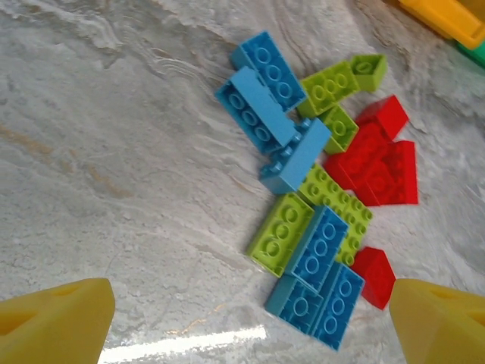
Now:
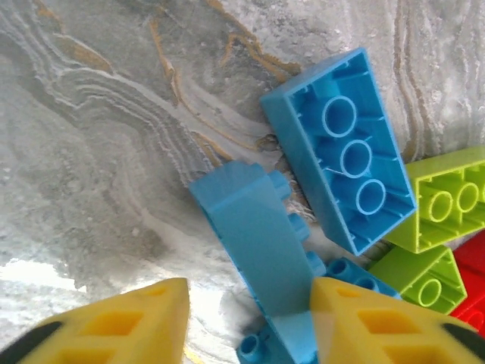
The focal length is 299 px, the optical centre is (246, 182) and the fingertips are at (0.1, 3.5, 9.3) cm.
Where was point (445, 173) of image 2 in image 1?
[314, 76]
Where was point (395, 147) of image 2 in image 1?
[289, 68]
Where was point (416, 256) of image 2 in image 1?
[319, 118]
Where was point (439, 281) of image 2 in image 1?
[341, 122]
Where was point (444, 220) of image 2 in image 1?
[323, 98]
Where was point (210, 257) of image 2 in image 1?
[232, 132]
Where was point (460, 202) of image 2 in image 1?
[328, 89]
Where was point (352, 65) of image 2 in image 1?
[263, 35]
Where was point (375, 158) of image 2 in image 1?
[283, 73]
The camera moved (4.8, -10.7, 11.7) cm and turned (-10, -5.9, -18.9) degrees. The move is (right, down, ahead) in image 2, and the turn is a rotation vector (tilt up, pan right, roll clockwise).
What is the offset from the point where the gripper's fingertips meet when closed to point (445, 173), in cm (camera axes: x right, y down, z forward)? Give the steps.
Same point in image 1: (314, 76)
Lens distortion: small
Corrected for the turn = (314, 76) rotated by (10, 5.9, 18.9) degrees = (397, 46)
Parallax in y = 46 - 173 = -127 px
Pixels from centre = 46 - 182 = -136 px
Depth = (focal length * move down - pixels from centre * move ahead) / parallax = (299 * (-10.7) - (-136) * 11.7) / (-127) = (-3199.3 - (-1591.2)) / (-127) = -1608.1 / (-127) = 12.7 cm
Right of the camera = (x - centre x) * depth / focal length = (445 - 246) * 12.7 / 299 = 8.5 cm
Down from the camera = (y - centre y) * depth / focal length = (173 - 182) * 12.7 / 299 = -0.4 cm
From the fingertips = (right, down, depth) - fingertips = (8.5, -0.4, 12.7) - (0.1, 3.5, 9.3) = (8.4, -3.9, 3.4) cm
Is that point where the fingertips would close? no
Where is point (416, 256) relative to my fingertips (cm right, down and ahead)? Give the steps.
Same point in image 1: (319, 118)
Lens distortion: small
Corrected for the turn = (319, 118) rotated by (10, 5.9, 18.9) degrees = (384, 94)
Parallax in y = 94 - 256 = -162 px
Pixels from centre = 94 - 182 = -88 px
Depth = (focal length * move down - pixels from centre * move ahead) / parallax = (299 * (-10.7) - (-88) * 11.7) / (-162) = (-3199.3 - (-1029.6)) / (-162) = -2169.7 / (-162) = 13.4 cm
Right of the camera = (x - centre x) * depth / focal length = (416 - 246) * 13.4 / 299 = 7.6 cm
Down from the camera = (y - centre y) * depth / focal length = (256 - 182) * 13.4 / 299 = 3.3 cm
From the fingertips = (right, down, depth) - fingertips = (7.6, 3.3, 13.4) - (0.1, 3.5, 9.3) = (7.5, -0.2, 4.1) cm
Is that point where the fingertips would close? no
